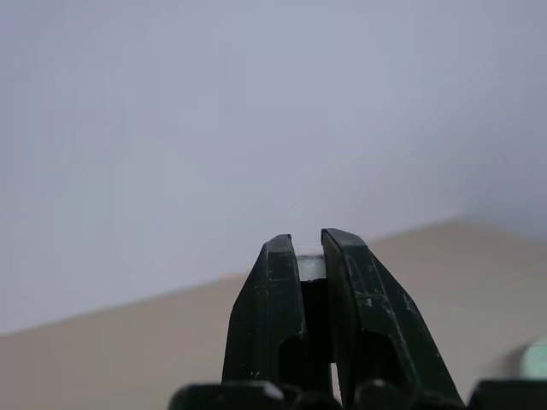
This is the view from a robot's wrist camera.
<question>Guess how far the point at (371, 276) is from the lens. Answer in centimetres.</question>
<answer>It's about 6.8 centimetres away.</answer>
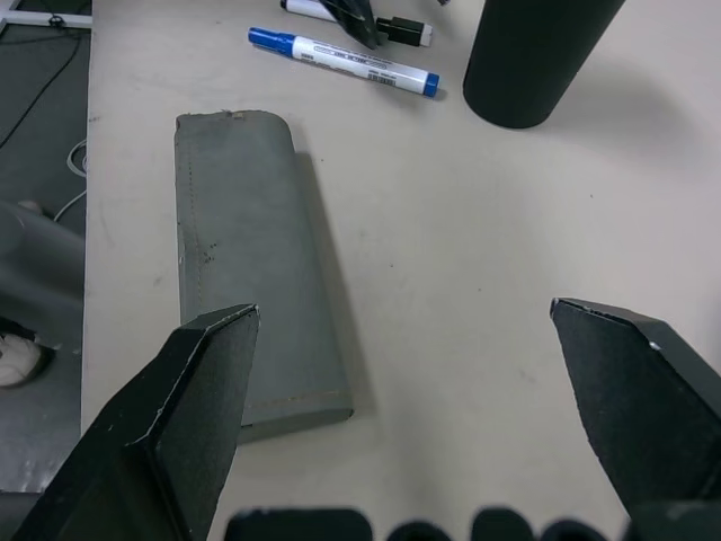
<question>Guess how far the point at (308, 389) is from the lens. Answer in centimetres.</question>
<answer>It's about 13.4 centimetres away.</answer>
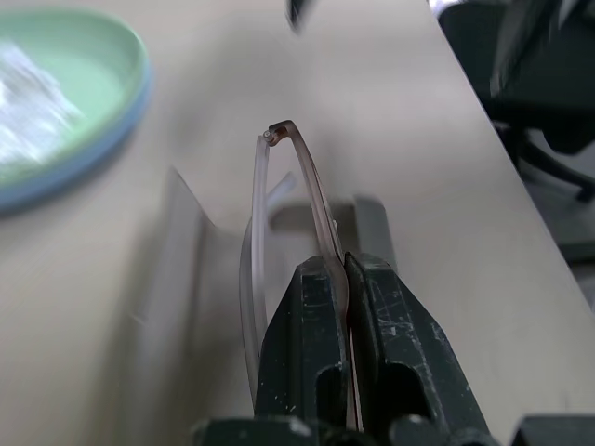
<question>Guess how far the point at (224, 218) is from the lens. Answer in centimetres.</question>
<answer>It's about 18.9 centimetres away.</answer>
